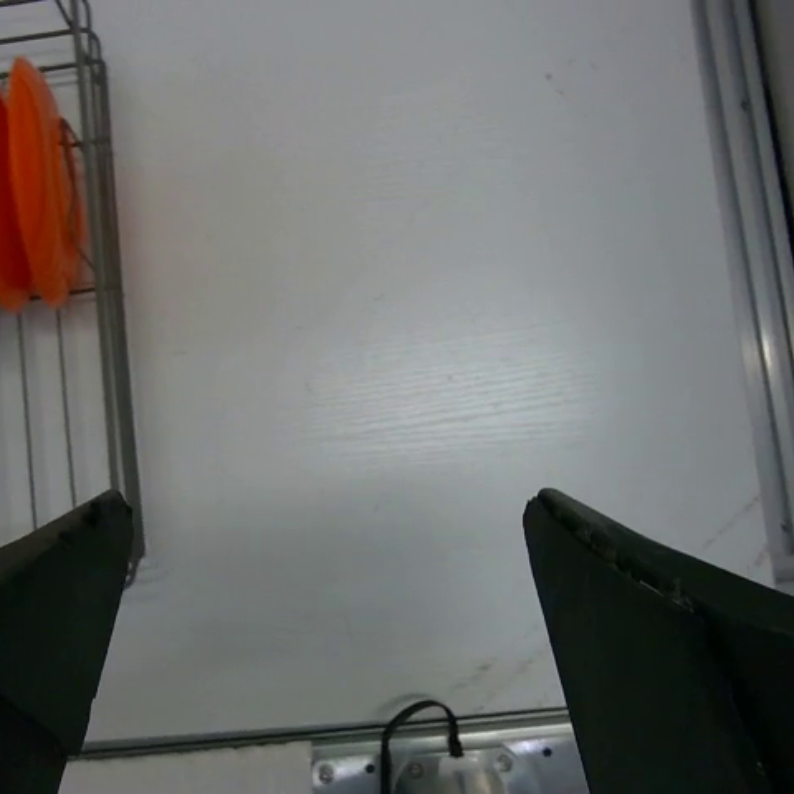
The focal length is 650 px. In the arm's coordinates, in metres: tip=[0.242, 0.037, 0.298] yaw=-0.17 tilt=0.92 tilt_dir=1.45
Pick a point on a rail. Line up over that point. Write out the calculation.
Rail: pixel (756, 282)
Spot straight below the gripper: (363, 469)
Offset right in the image ~ 0.275 m
Offset up in the image ~ 0.125 m
Image right, in the arm's axes = (cos(yaw), sin(yaw)) = (cos(-0.17), sin(-0.17)) = (0.986, -0.169)
Image up, in the arm's axes = (-sin(yaw), cos(yaw)) = (0.169, 0.986)
Move = offset right * image right + offset up * image up = 0.275 * (0.986, -0.169) + 0.125 * (0.169, 0.986) = (0.292, 0.077) m
New position = tip + move = (0.242, 0.037) + (0.292, 0.077) = (0.534, 0.114) m
Distance to move = sqrt(0.292**2 + 0.077**2) = 0.302 m
Lined up to begin with (within 0.02 m)? 0.302 >= 0.02, so no
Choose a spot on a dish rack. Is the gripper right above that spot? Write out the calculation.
Dish rack: pixel (103, 316)
Spot straight below the gripper: (363, 469)
Offset right in the image ~ -0.185 m
Offset up in the image ~ 0.111 m
Image right, in the arm's axes = (cos(yaw), sin(yaw)) = (cos(-0.17), sin(-0.17)) = (0.986, -0.169)
Image up, in the arm's axes = (-sin(yaw), cos(yaw)) = (0.169, 0.986)
Move = offset right * image right + offset up * image up = -0.185 * (0.986, -0.169) + 0.111 * (0.169, 0.986) = (-0.164, 0.141) m
New position = tip + move = (0.242, 0.037) + (-0.164, 0.141) = (0.078, 0.178) m
Distance to move = sqrt((-0.164)**2 + 0.141**2) = 0.216 m
Lined up (within 0.02 m)? 0.216 >= 0.02, so no
